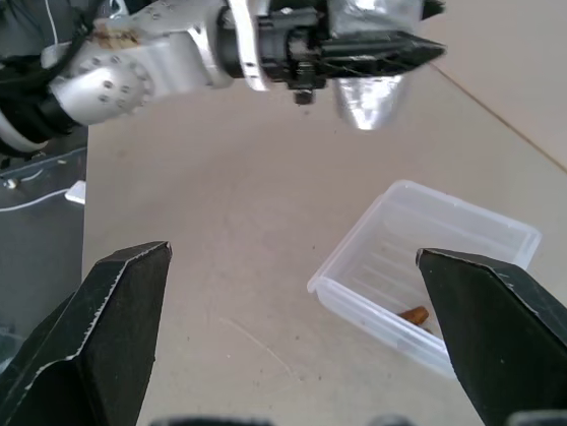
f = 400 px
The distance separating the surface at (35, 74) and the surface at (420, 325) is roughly 29.0 centimeters.
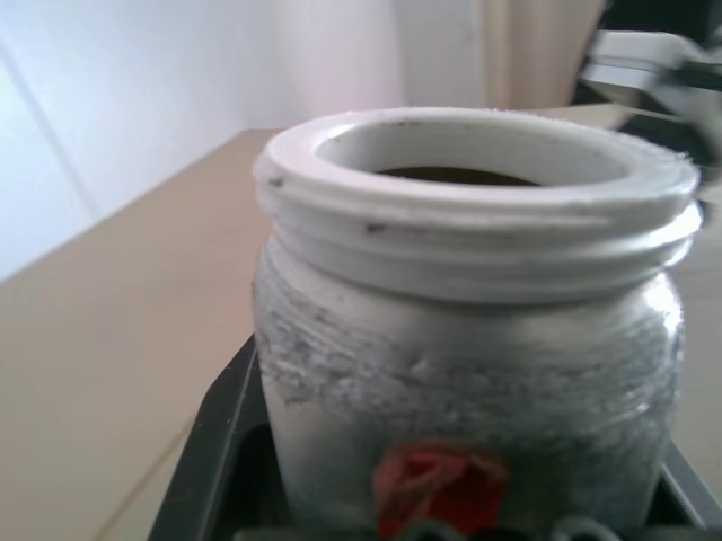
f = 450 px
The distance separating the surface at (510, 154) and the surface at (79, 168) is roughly 68.1 centimeters.
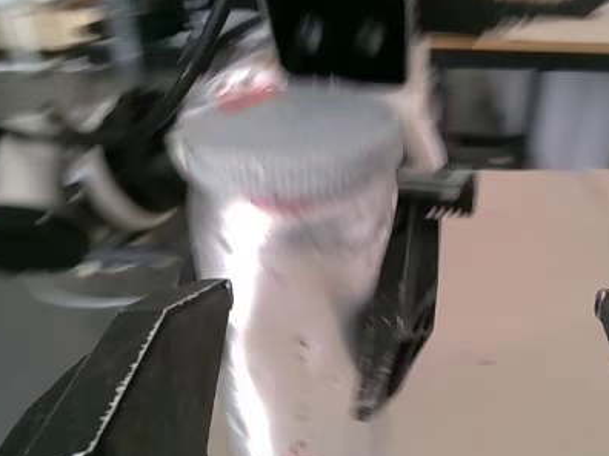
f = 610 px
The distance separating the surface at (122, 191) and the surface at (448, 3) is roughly 19.6 centimeters.
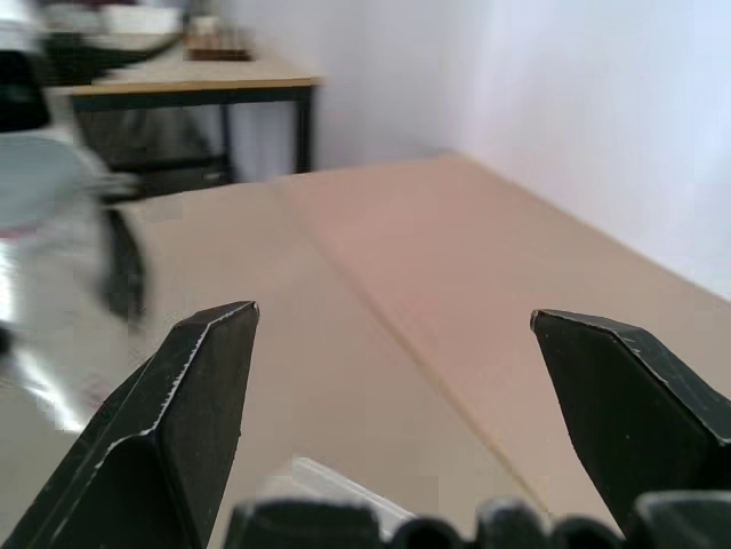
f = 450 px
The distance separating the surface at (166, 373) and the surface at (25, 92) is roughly 16.2 centimeters.
